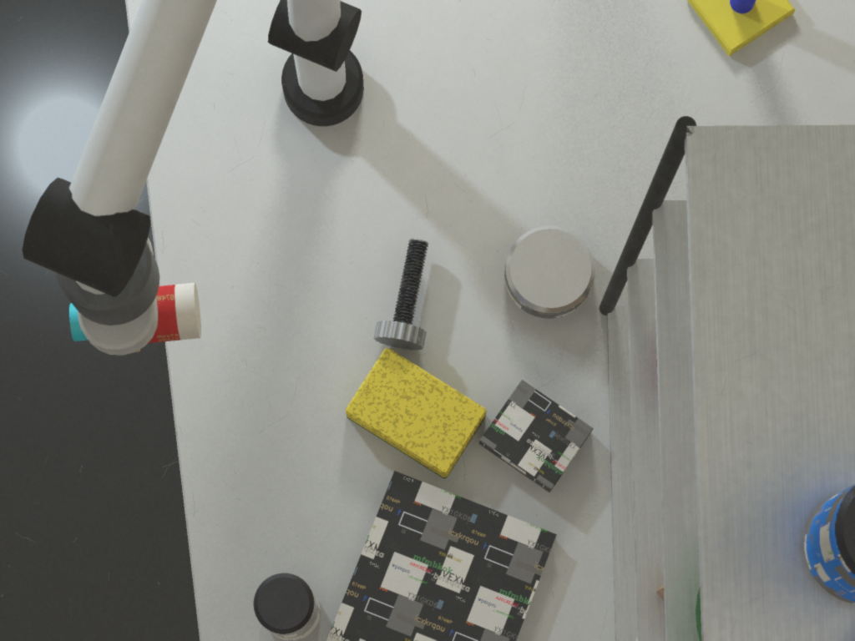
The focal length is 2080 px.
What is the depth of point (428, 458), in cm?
193.5
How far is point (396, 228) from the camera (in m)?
2.01
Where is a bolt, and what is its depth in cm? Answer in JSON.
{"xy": [406, 304], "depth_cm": 196.5}
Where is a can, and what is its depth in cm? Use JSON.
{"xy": [549, 272], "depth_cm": 196.9}
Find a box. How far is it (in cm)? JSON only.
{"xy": [535, 436], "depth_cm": 194.5}
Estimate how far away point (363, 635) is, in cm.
191.9
